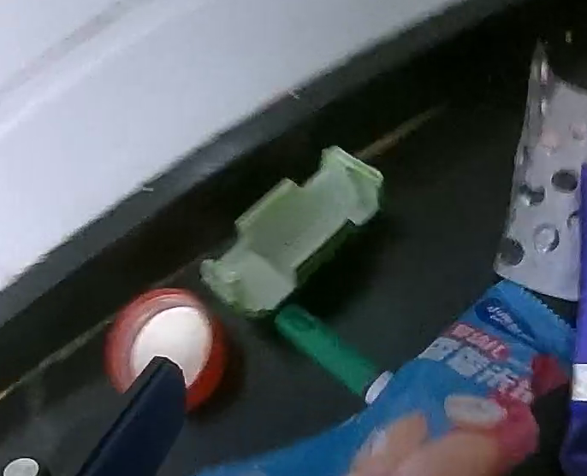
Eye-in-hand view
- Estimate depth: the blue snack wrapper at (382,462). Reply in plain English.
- It's 11.4 cm away.
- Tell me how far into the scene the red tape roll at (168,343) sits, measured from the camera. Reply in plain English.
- Looks like 21.0 cm.
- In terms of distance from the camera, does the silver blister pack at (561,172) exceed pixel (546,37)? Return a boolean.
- false
